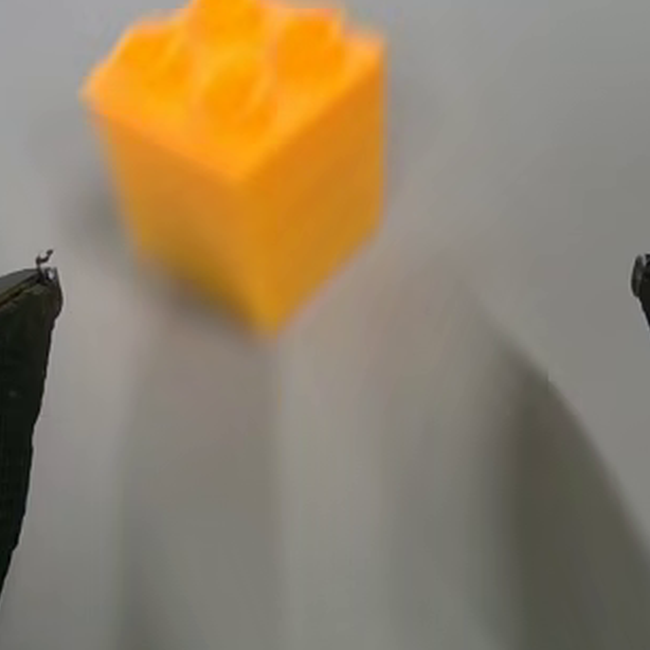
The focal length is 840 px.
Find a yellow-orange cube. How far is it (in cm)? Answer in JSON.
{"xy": [240, 142], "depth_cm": 10.9}
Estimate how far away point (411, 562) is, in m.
0.109
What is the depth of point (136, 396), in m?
0.127
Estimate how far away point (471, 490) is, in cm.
11.5
